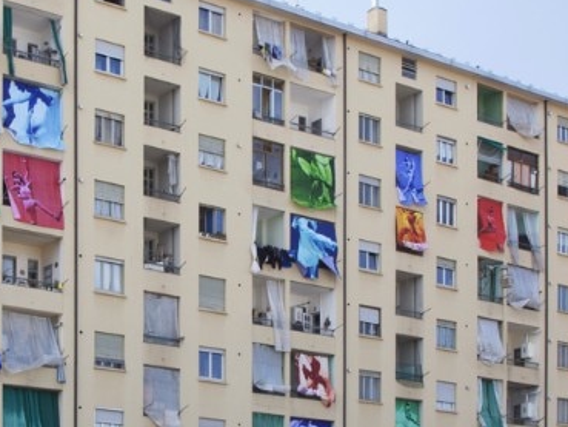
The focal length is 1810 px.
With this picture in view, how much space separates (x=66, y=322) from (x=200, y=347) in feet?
21.4

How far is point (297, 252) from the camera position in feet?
233

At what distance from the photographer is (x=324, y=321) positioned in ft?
237

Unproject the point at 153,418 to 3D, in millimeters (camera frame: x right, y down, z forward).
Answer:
(-4705, 7380, 64889)

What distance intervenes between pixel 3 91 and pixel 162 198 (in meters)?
7.93

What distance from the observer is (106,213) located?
64.7 m

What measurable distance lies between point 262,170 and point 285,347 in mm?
6961

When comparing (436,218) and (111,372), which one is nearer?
(111,372)

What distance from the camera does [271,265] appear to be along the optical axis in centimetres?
6996

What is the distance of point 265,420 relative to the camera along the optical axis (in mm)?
69131

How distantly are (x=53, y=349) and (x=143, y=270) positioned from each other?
17.1ft

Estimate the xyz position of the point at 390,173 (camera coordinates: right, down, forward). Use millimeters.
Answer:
(4404, -1663, 75744)

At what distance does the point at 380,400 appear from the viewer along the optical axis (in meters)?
73.9

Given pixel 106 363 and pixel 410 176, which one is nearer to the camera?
pixel 106 363

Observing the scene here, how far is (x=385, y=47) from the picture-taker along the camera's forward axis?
252 feet

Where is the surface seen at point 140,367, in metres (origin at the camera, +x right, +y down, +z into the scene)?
(-5.16, 5.56, 65.00)

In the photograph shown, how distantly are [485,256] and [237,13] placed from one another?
17015 millimetres

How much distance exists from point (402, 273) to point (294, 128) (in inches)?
338

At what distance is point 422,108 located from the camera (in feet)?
257

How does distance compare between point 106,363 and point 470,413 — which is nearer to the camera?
point 106,363

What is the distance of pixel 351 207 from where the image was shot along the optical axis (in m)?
73.9
